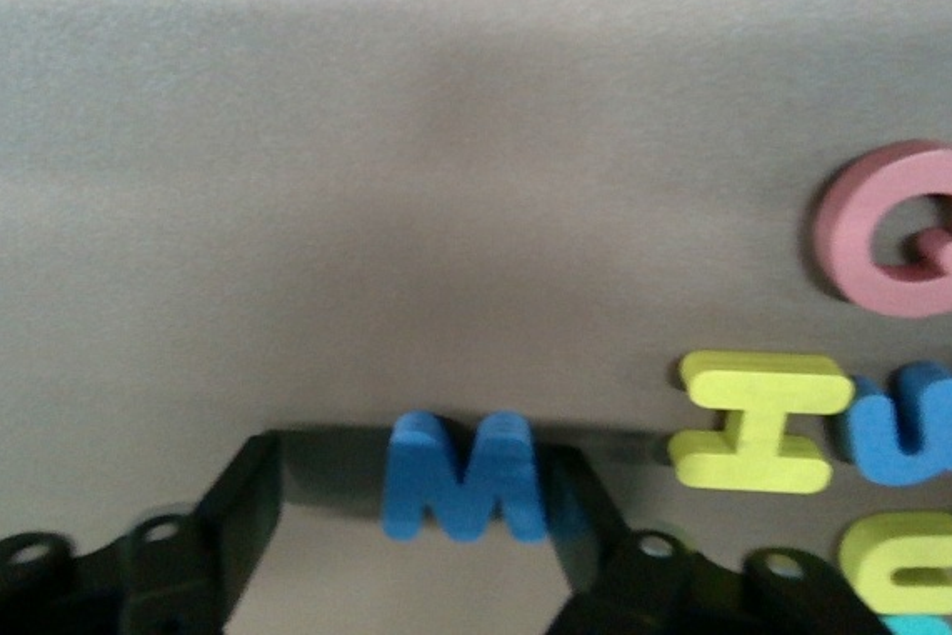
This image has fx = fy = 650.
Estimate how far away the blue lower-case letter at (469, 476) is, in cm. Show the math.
True size ≈ 3.3 cm
Edges: (385, 476), (537, 476)
Size in pixels = 537 - 385 = 152 px
Depth = focal length * true size / size in pixels = 650 * 3.3 / 152 = 14.1 cm
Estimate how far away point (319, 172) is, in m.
0.128
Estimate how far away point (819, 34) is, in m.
0.112
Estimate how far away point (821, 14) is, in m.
0.111
